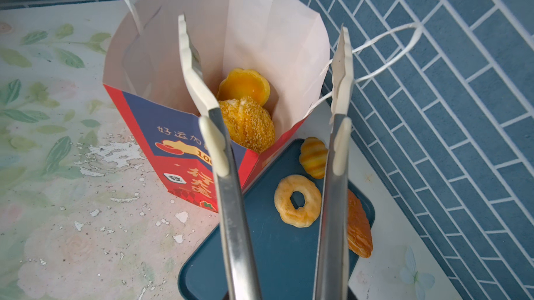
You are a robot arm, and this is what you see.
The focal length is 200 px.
<question>A curtain drawn across the picture starting from the left side would cover which first, the small pastry located at (244, 82) or the reddish-brown pastry located at (360, 239)?</question>
<answer>the small pastry</answer>
<question>If every pixel's y is replaced by the image height minus y, which side of the reddish-brown pastry located at (360, 239) does the small pastry located at (244, 82) land on, left or right?</question>
<answer>left</answer>
